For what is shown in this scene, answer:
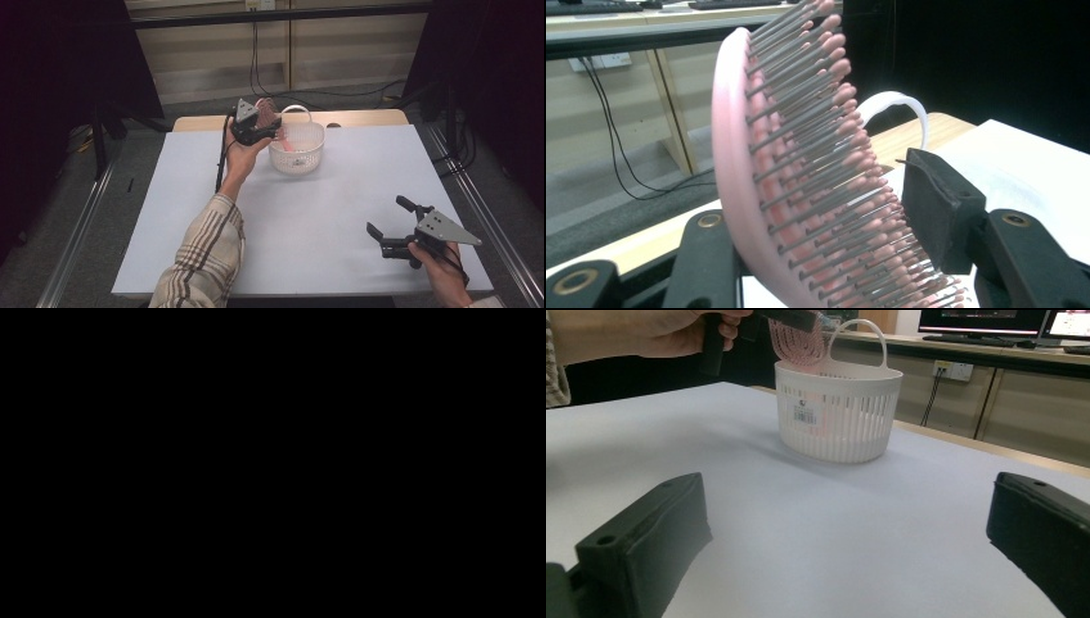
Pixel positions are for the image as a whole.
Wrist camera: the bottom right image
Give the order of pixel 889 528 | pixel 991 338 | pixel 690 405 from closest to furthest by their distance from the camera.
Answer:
1. pixel 889 528
2. pixel 690 405
3. pixel 991 338

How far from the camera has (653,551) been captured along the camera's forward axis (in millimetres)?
62

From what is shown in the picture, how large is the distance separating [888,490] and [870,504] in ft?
0.116

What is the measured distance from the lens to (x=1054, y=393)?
1.180 metres

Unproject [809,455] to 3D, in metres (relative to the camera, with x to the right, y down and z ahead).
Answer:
(-0.009, -0.010, 0.350)

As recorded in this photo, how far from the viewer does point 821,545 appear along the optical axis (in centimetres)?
22.4

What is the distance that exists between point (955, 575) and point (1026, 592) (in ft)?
0.147

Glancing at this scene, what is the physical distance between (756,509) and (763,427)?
0.687ft

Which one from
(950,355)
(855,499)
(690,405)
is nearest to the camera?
(855,499)

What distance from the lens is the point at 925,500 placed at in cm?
28.3

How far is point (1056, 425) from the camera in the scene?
1220 millimetres

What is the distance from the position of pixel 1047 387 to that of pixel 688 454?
1.427 metres

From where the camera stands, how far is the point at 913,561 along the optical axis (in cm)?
21.1

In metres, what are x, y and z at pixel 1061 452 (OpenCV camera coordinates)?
(1.066, -0.049, 1.244)

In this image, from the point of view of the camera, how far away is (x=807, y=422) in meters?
0.329

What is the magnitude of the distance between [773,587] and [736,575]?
2.8 cm

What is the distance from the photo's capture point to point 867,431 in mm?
326

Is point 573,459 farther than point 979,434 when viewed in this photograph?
No

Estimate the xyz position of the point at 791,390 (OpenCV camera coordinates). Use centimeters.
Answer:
(-3.0, -8.4, 32.8)

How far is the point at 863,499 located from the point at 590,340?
11.55 inches

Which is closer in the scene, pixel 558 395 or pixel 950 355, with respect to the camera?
pixel 558 395

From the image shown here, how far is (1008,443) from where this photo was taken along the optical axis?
135.2 centimetres

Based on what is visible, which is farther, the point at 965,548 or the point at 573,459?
the point at 573,459
